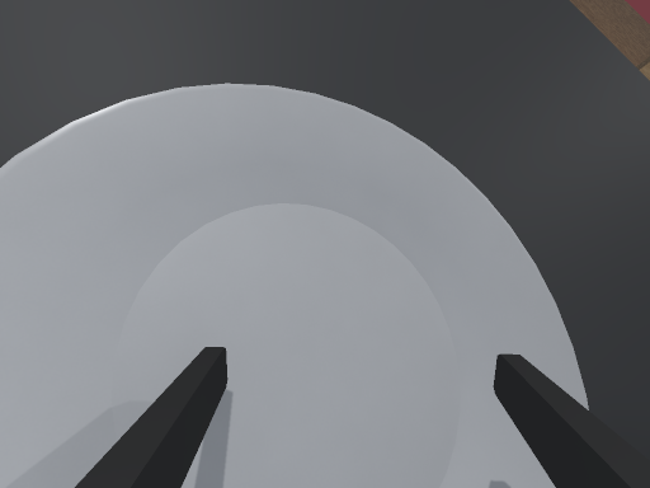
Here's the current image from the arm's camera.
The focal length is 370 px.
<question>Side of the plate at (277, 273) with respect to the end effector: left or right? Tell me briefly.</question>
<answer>Relative to the gripper, the plate at (277, 273) is on the left.</answer>
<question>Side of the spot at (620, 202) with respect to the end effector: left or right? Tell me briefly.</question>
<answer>Relative to the gripper, the spot at (620, 202) is on the right.</answer>
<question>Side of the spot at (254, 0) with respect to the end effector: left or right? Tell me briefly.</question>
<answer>Relative to the gripper, the spot at (254, 0) is on the left.</answer>
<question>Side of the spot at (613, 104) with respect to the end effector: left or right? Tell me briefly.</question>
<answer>Relative to the gripper, the spot at (613, 104) is on the right.</answer>
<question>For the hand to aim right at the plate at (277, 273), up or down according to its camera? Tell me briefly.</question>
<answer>In the gripper's camera frame, the direction toward the plate at (277, 273) is up.</answer>
